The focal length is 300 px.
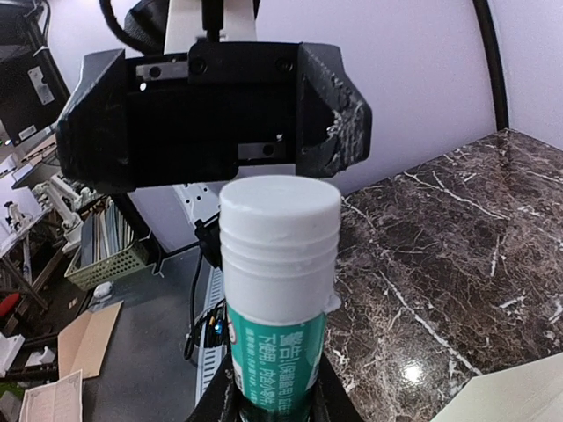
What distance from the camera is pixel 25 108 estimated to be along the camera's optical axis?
0.570 metres

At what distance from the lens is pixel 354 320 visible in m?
0.387

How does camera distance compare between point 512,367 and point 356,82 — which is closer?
point 512,367

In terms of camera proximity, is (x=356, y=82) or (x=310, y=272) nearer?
(x=310, y=272)

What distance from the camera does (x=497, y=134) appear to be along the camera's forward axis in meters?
0.612

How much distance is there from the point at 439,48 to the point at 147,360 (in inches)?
35.85

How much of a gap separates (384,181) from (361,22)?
361mm

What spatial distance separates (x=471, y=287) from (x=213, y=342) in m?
0.394

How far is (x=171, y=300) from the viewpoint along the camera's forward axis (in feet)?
1.928

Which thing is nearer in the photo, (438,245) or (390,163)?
(438,245)

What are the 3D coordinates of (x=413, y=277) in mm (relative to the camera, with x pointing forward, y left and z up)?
(402, -205, -96)

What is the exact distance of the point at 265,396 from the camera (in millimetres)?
65

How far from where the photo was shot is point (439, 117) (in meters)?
0.655

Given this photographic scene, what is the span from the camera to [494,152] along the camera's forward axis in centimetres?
55.7

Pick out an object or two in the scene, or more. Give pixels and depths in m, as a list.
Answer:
- green basket [106,264]: 0.728 m

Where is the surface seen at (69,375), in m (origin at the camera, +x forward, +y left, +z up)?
(0.440, 0.402, -0.324)

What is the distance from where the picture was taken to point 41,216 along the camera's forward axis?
9.850 ft

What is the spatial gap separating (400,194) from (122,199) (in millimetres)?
630
